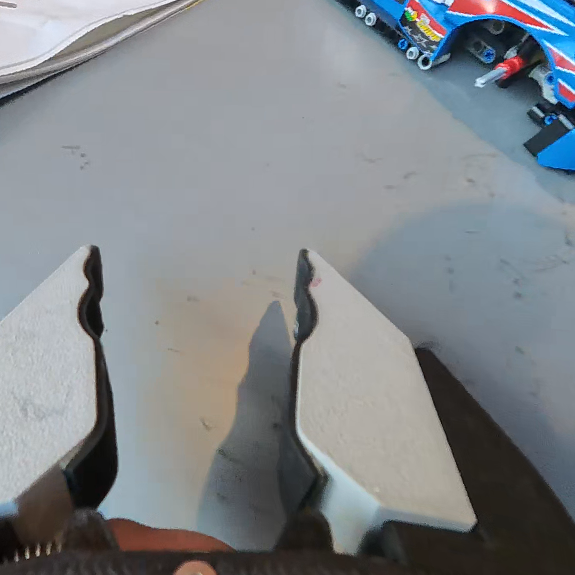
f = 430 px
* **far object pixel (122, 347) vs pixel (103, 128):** pixel (103, 128)
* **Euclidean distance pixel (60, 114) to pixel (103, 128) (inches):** 0.9
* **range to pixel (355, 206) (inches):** 8.2
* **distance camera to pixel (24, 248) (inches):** 6.5
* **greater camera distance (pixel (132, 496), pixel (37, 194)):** pixel (37, 194)
